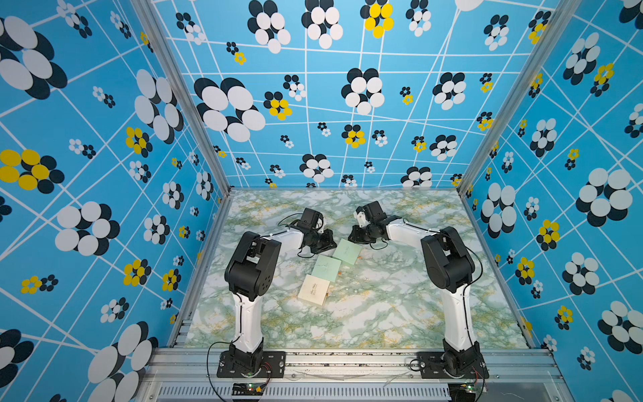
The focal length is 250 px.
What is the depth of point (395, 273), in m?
0.946
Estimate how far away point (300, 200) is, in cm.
118.7
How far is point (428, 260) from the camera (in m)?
0.597
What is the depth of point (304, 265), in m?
0.966
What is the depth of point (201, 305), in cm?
87.5
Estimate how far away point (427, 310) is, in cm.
85.9
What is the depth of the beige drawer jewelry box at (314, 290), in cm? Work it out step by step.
Opposite edges: (301, 285), (326, 295)
Actual size ≈ 9.4 cm
Apparent size = √((326 - 301)² + (295 - 285)²) = 27 px
Distance from the camera = focal length · actual size / apparent size = 250 · 9.4 / 27 = 87.0 cm
